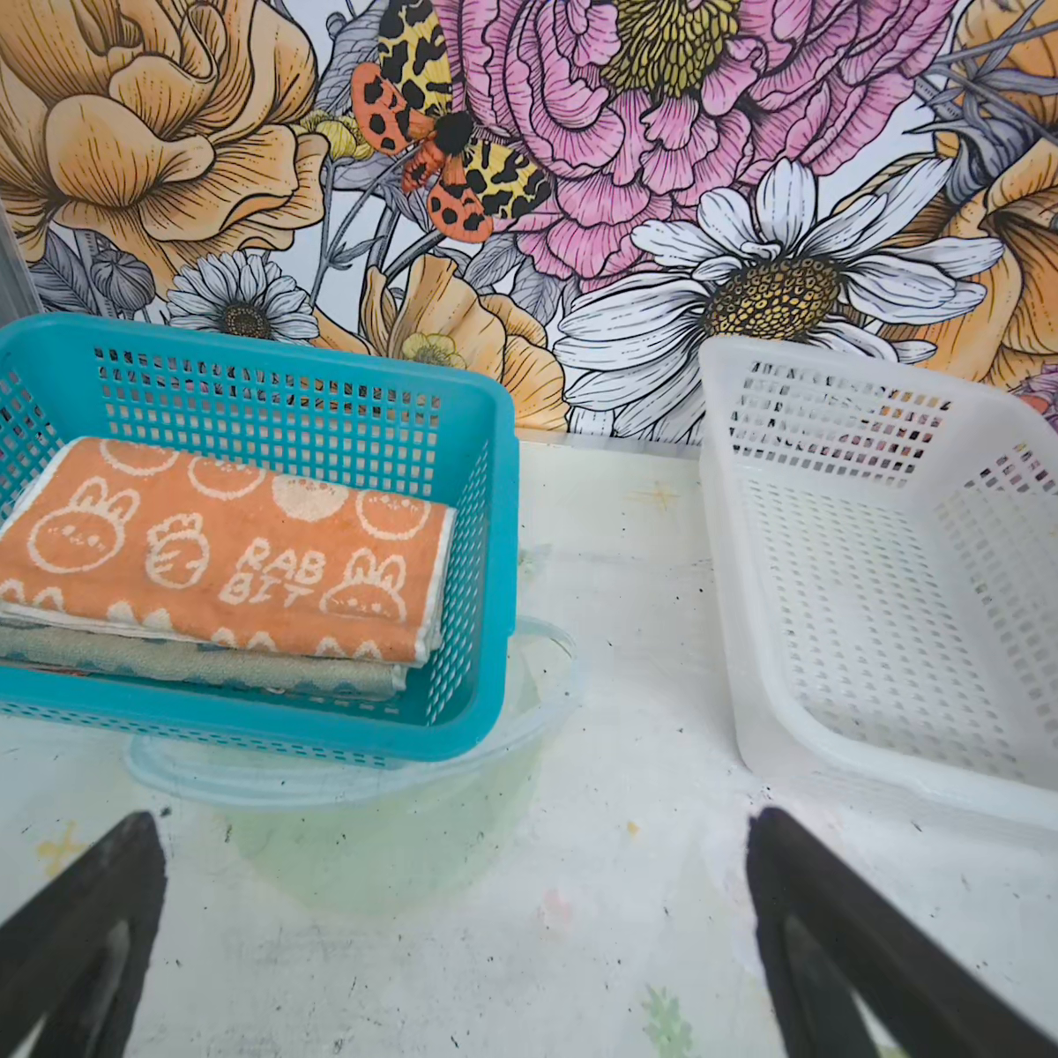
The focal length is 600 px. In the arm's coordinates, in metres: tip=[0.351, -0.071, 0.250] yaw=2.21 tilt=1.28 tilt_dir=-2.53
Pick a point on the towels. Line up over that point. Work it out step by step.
Towels: pixel (219, 559)
Going straight down, the gripper lands: below the picture
Offset right in the picture ≈ -0.124 m
Offset up in the picture ≈ 0.213 m
Picture right, in the arm's axes = (cos(yaw), sin(yaw)) = (cos(2.21), sin(2.21)) = (-0.597, 0.803)
Picture up, in the arm's axes = (-sin(yaw), cos(yaw)) = (-0.803, -0.597)
Move = offset right * picture right + offset up * picture up = -0.124 * (-0.597, 0.803) + 0.213 * (-0.803, -0.597) = (-0.097, -0.227) m
Goal = tip + move = (0.351, -0.071) + (-0.097, -0.227) = (0.254, -0.298) m
Distance to move = sqrt((-0.097)^2 + (-0.227)^2) = 0.247 m
Lined up before the move (within 0.02 m)? 0.247 >= 0.02, so no
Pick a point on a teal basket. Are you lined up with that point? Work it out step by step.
Teal basket: pixel (271, 356)
Going straight down, the gripper lands: below the picture
Offset right in the picture ≈ -0.114 m
Offset up in the picture ≈ 0.340 m
Picture right, in the arm's axes = (cos(yaw), sin(yaw)) = (cos(2.21), sin(2.21)) = (-0.597, 0.803)
Picture up, in the arm's axes = (-sin(yaw), cos(yaw)) = (-0.803, -0.597)
Move = offset right * picture right + offset up * picture up = -0.114 * (-0.597, 0.803) + 0.340 * (-0.803, -0.597) = (-0.205, -0.295) m
Goal = tip + move = (0.351, -0.071) + (-0.205, -0.295) = (0.146, -0.366) m
Distance to move = sqrt((-0.205)^2 + (-0.295)^2) = 0.359 m
Lined up (within 0.02 m)? 0.359 >= 0.02, so no
